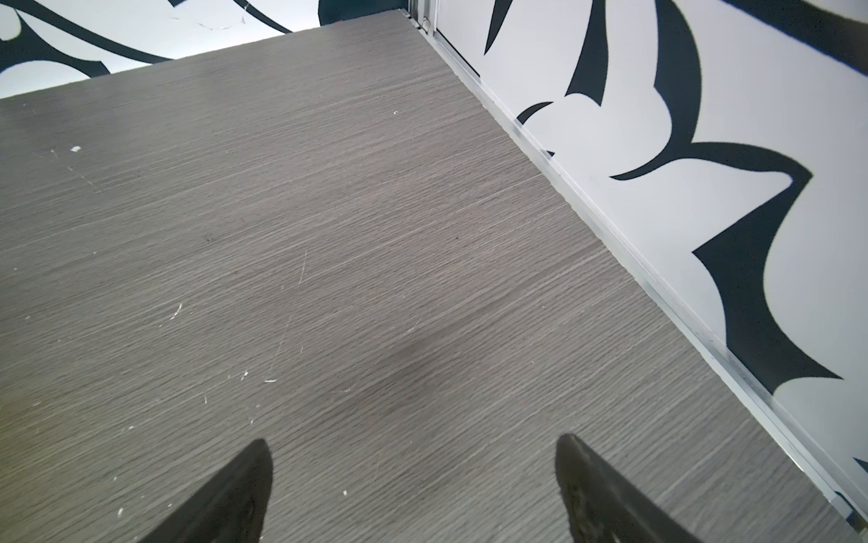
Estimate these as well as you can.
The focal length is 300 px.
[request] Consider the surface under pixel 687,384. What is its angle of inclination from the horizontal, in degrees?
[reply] 0
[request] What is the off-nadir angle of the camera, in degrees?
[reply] 30
